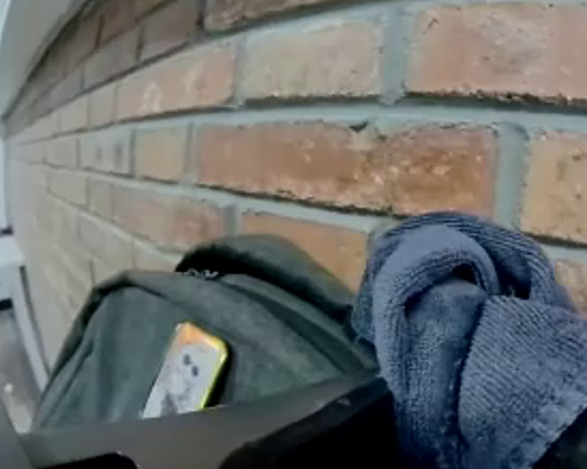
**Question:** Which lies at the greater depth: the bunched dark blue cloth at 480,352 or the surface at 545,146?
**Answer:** surface at 545,146

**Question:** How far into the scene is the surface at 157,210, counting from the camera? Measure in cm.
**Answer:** 32.8

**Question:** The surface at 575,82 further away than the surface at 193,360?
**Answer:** no

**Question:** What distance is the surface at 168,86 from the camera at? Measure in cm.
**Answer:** 29.5

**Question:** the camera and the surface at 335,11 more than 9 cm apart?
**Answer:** yes

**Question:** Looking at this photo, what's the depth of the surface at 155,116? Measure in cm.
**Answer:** 31.6

